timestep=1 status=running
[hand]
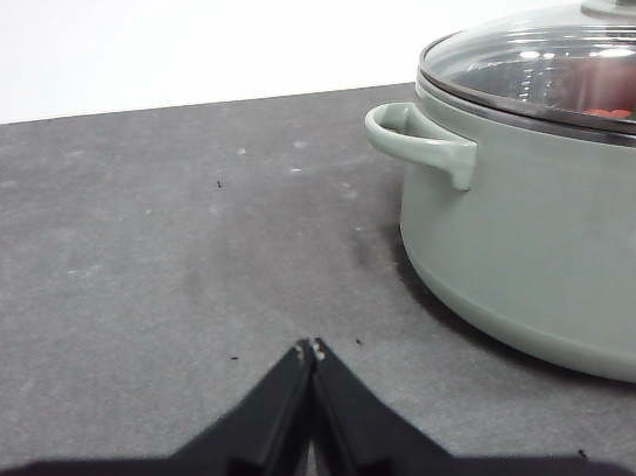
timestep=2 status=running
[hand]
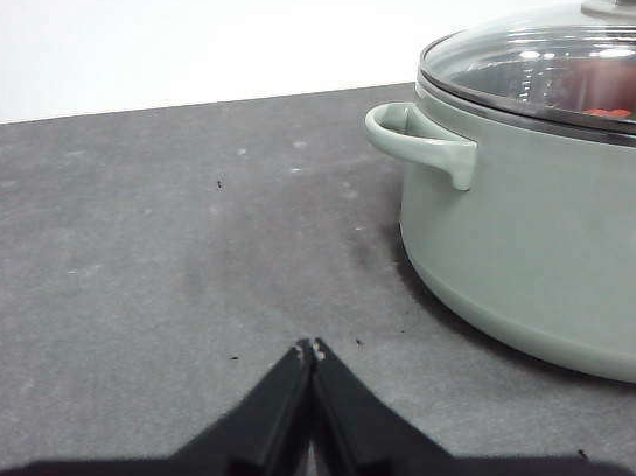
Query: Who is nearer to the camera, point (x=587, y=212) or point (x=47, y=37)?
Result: point (x=587, y=212)
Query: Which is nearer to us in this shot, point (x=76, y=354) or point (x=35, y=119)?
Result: point (x=76, y=354)
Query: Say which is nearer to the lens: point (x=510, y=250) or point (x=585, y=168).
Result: point (x=585, y=168)
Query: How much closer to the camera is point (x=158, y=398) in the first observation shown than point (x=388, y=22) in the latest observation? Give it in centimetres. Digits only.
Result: 49.9
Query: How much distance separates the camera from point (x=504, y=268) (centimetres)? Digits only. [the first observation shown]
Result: 25.8
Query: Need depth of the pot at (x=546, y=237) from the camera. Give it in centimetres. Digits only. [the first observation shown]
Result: 23.8
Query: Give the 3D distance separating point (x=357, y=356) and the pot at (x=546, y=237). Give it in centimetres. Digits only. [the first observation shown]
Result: 12.2
